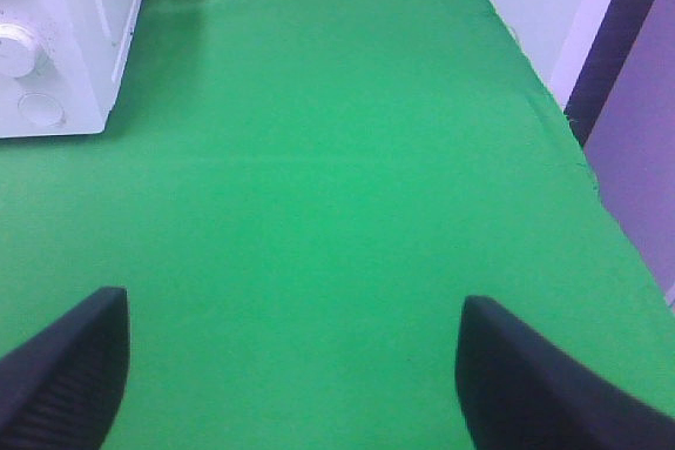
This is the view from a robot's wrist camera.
### Relative to the gripper, is the round button at x=42, y=109 on the left? Yes or no?
yes

### How far would the fingers have to move in a straight line to touch the microwave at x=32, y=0 (centimeters)? A rough figure will do. Say it as you would aloud.
forty centimetres

### gripper pushed 30 centimetres where it points... still short of the round button at x=42, y=109? Yes or no?
yes

